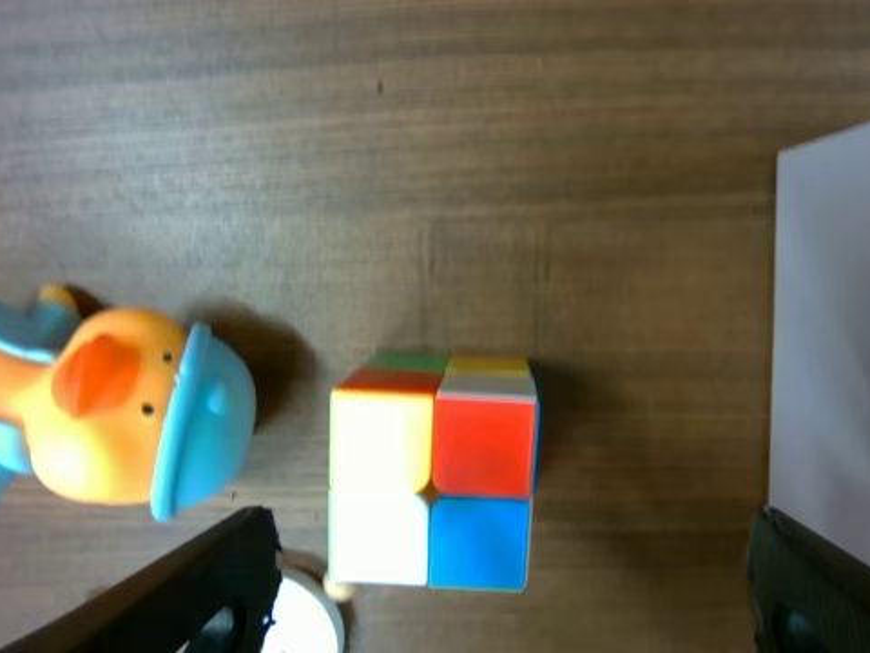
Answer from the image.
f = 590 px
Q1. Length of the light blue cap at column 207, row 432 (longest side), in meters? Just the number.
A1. 0.044

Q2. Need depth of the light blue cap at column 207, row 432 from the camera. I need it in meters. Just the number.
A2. 0.154

